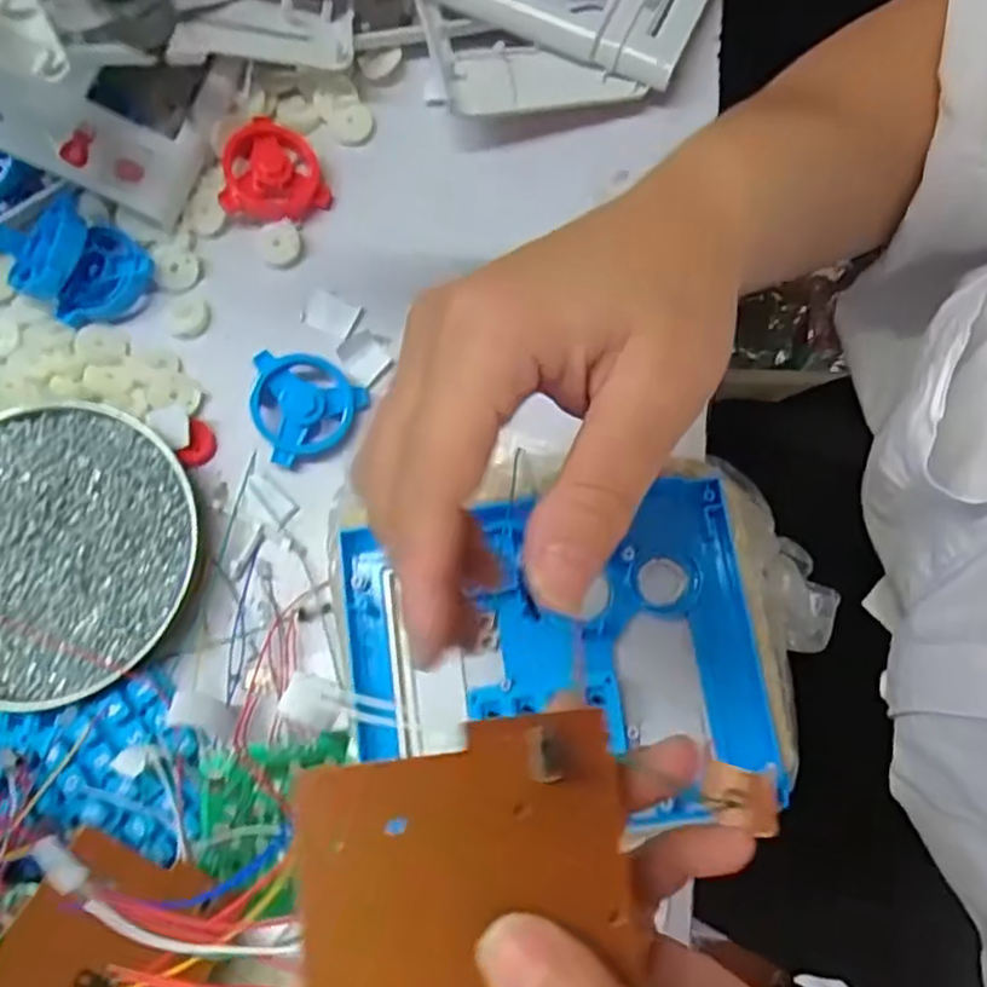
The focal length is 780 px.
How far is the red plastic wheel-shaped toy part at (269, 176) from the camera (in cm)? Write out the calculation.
Edge pixels: (218, 196), (332, 197)
True span ~ 6.0 cm
Span in pixels = sqrt((332 - 218)**2 + (197 - 196)**2) = 114 px
Depth = focal length * true span / span in pixels = 780 * 6.0 / 114 = 41.1 cm
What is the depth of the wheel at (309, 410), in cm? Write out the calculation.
Edge pixels: (248, 406), (368, 406)
True span ~ 5.8 cm
Span in pixels = 368 - 248 = 120 px
Depth = focal length * true span / span in pixels = 780 * 5.8 / 120 = 37.7 cm
